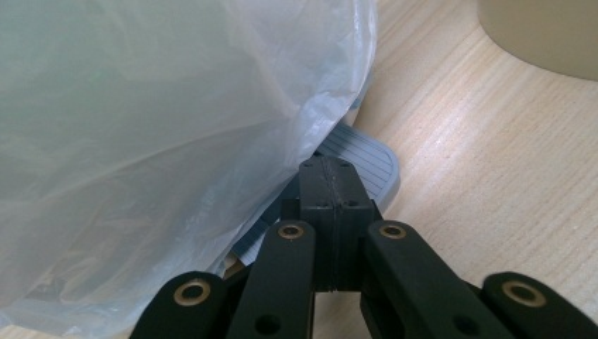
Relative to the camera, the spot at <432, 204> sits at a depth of 11.0 centimeters.
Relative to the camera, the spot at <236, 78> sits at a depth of 6.1 centimeters.
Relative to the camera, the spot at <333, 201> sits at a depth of 7.9 centimeters.
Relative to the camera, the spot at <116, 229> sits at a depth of 7.7 centimeters.
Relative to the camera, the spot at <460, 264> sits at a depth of 9.7 centimeters.
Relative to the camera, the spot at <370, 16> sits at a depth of 10.4 centimeters.
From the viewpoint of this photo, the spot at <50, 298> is 8.2 centimeters away.
